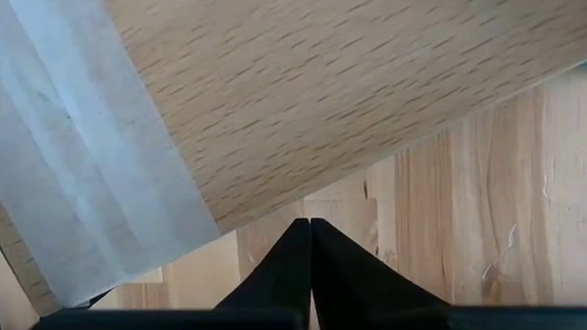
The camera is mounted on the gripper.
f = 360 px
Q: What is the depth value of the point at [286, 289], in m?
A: 0.063 metres
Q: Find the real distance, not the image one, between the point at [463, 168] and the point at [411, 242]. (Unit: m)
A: 0.053 metres
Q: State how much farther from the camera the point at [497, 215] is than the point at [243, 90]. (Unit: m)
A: 0.142 metres
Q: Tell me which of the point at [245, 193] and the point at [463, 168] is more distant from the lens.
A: the point at [463, 168]
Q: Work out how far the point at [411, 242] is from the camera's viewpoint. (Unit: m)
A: 0.222 metres
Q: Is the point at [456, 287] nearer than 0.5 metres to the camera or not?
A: yes
